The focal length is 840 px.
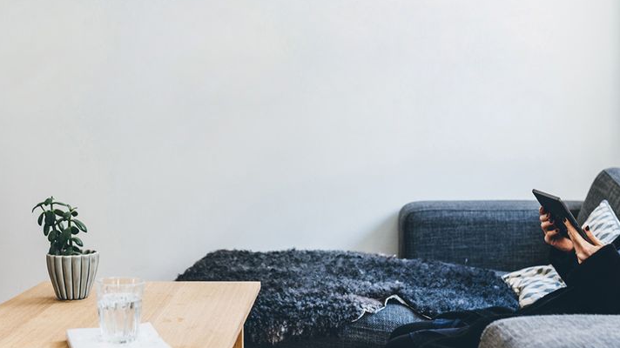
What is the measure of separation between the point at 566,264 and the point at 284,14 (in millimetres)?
1765

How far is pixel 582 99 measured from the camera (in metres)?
3.34

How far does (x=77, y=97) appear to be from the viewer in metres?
3.40

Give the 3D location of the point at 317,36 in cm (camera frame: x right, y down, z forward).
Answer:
(3, -54, 336)

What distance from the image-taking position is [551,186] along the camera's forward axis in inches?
133

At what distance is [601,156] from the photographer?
11.0 feet

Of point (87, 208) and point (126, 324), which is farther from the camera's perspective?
point (87, 208)

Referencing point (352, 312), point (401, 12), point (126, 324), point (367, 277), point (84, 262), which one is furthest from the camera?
point (401, 12)

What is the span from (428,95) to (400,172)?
326 mm

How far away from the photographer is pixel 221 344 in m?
1.38

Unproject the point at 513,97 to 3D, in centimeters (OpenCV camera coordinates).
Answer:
(80, -30, 334)

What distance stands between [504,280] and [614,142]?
0.96m

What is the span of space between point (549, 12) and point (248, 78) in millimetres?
1210

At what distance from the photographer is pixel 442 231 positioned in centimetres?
303

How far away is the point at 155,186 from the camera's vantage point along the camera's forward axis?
340 centimetres

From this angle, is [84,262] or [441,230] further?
[441,230]

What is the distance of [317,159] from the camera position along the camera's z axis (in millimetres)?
3379

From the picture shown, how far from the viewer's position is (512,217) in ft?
9.88

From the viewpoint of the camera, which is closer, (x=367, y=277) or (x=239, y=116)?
(x=367, y=277)

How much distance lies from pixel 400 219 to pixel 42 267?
59.2 inches

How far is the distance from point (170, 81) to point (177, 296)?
170 cm

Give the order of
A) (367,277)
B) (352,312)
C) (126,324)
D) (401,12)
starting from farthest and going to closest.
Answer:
1. (401,12)
2. (367,277)
3. (352,312)
4. (126,324)

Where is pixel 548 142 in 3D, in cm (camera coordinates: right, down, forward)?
(94, -13, 335)
